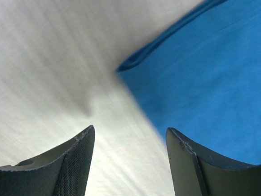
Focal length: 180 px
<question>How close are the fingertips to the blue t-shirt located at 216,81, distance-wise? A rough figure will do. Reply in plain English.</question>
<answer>Right now, the blue t-shirt located at 216,81 is 4 in from the gripper tips.</answer>
